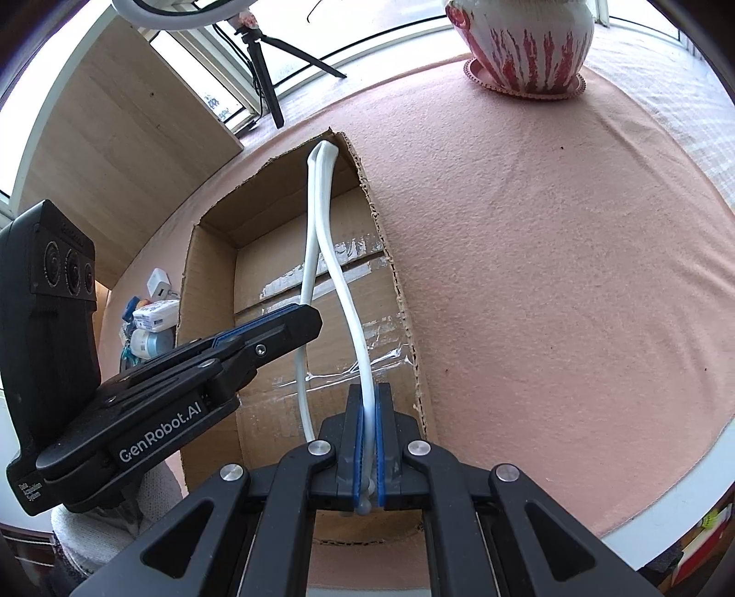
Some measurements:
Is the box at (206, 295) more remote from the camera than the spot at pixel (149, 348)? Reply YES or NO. NO
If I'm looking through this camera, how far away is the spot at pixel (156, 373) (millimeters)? about 111 mm
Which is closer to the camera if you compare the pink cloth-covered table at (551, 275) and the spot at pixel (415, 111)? the pink cloth-covered table at (551, 275)
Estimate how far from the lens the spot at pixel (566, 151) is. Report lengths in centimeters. about 16.7 cm
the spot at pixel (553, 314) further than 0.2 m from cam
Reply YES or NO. NO
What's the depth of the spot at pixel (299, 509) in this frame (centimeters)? about 5.3 cm
